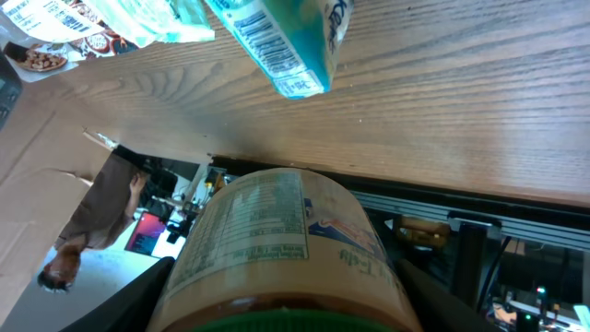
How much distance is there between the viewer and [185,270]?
7.2 cm

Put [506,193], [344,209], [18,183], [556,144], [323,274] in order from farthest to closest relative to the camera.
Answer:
[18,183] > [506,193] > [556,144] > [344,209] > [323,274]

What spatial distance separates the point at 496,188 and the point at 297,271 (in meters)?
0.262

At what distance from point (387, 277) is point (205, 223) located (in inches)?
2.05

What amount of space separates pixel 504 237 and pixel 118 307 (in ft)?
1.131

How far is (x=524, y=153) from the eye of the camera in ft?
0.647

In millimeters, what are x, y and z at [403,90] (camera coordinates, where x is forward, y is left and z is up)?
(183, -68, 45)

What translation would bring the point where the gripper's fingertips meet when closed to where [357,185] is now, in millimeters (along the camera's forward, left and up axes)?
(262, -78, 10)

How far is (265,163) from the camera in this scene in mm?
444

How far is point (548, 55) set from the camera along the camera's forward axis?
12.8 cm

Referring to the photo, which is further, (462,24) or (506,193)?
(506,193)

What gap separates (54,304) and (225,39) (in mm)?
4544

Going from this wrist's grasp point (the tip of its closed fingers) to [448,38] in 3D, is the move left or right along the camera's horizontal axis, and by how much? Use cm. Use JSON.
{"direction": "right", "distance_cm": 7.3}

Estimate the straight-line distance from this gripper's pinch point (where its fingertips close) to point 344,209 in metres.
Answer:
0.027

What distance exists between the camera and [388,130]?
0.233m

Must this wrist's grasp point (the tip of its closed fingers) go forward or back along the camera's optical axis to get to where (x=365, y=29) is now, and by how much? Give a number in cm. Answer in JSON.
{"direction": "forward", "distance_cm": 5.5}

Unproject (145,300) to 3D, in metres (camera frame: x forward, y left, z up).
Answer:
(0.067, 0.033, -0.031)

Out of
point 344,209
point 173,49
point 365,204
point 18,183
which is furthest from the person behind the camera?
point 18,183

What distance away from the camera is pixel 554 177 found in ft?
0.692

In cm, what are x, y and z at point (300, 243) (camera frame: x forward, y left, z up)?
(7.0, -0.2, -1.9)

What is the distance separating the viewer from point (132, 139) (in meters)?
0.646

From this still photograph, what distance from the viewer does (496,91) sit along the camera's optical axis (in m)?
0.157

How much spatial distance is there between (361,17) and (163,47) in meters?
0.168

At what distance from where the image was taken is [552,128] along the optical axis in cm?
16.7

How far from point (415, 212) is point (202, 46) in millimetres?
276

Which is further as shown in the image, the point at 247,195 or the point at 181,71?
the point at 181,71

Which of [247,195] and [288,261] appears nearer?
[288,261]
